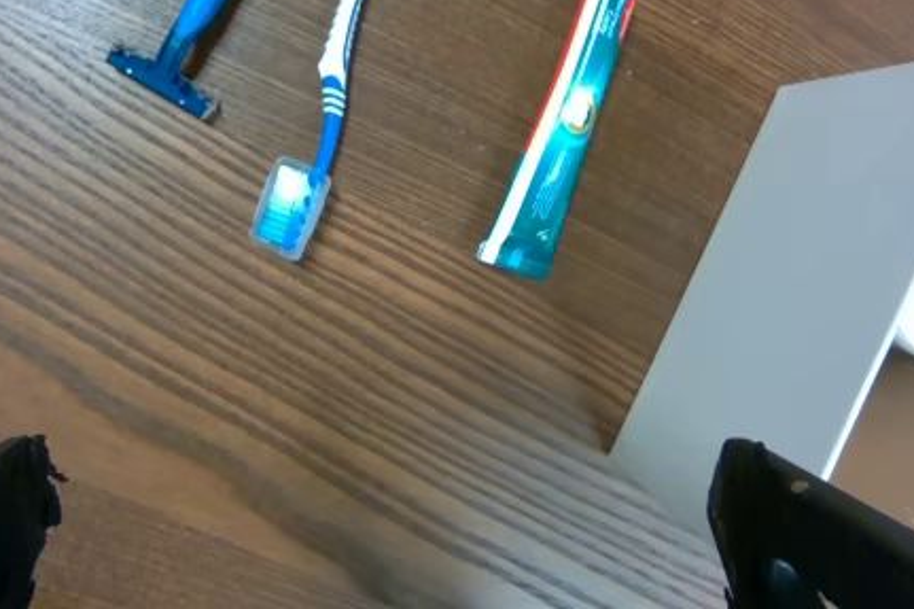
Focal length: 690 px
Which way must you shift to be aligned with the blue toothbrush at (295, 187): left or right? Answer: left
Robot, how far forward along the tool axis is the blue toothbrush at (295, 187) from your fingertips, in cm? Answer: 17.2 centimetres
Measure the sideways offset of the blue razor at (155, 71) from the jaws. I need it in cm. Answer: left: 8.5 centimetres
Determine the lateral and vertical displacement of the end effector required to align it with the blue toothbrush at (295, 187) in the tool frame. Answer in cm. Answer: left: 3.4 centimetres; down: 3.0 centimetres
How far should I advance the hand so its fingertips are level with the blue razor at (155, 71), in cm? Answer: 18.5 centimetres
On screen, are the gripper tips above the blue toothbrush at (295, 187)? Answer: no
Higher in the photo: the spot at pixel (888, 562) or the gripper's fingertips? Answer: the gripper's fingertips
